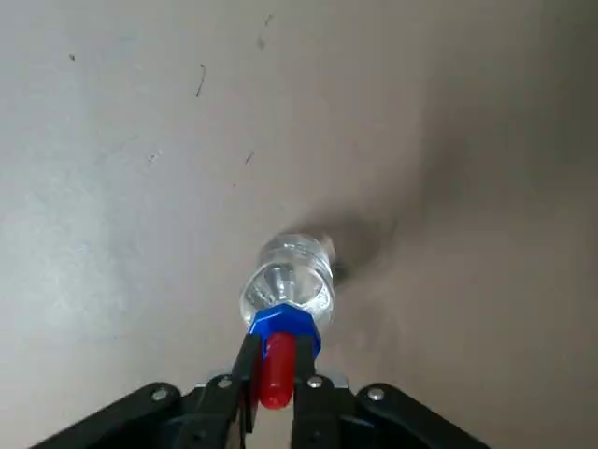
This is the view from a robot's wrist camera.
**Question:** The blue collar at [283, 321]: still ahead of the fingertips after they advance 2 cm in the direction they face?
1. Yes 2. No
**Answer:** 2

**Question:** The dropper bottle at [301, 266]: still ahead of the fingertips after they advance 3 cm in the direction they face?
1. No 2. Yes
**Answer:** 2

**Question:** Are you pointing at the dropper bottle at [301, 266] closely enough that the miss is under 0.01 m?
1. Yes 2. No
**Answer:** 2

